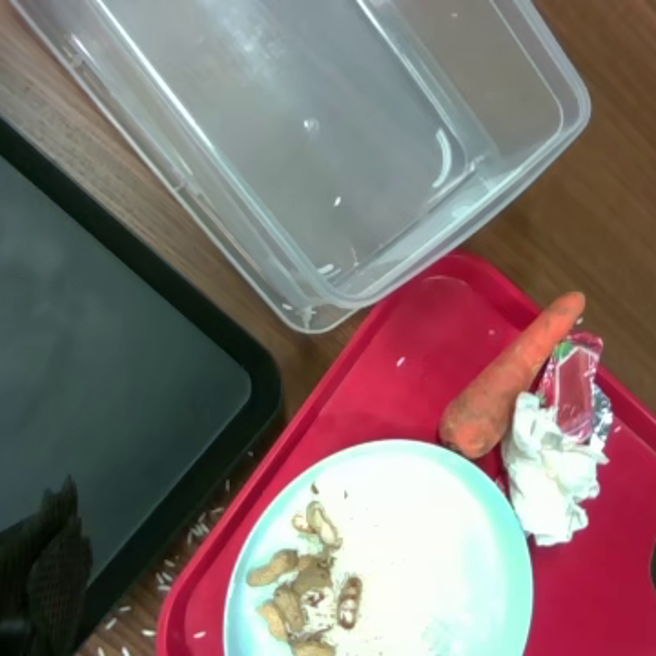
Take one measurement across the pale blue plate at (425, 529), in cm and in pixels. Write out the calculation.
True size ~ 17.1 cm
Edges: (243, 547), (527, 547)
Size in pixels = 527 - 243 = 284 px
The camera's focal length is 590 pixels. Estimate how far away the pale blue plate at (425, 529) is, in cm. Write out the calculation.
Distance = focal length * true size / size in pixels = 590 * 17.1 / 284 = 35.5 cm
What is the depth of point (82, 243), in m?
0.315
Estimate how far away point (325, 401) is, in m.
0.347
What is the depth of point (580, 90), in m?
0.308
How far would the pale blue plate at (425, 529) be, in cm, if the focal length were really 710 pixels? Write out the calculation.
Distance = focal length * true size / size in pixels = 710 * 17.1 / 284 = 42.8 cm
